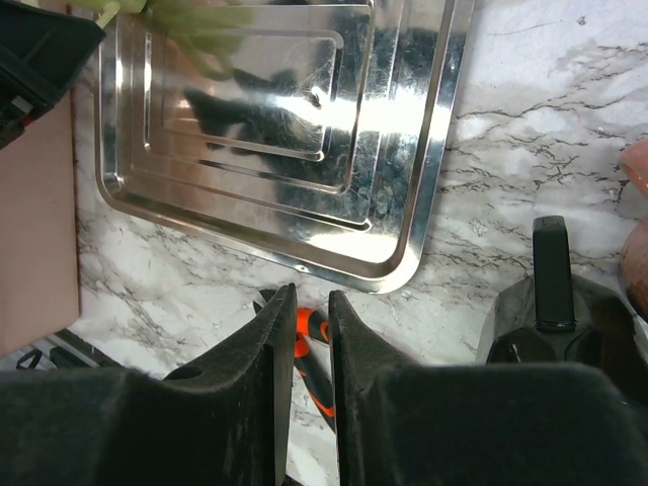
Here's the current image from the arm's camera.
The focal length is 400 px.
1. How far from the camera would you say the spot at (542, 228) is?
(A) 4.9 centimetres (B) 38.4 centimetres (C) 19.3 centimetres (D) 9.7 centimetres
C
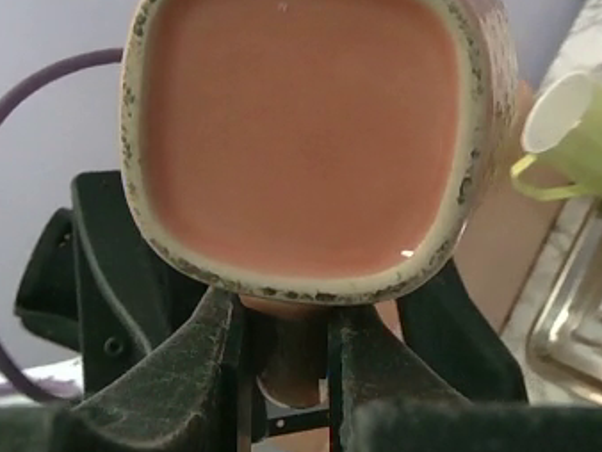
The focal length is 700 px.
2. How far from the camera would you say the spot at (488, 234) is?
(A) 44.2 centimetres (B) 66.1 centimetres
B
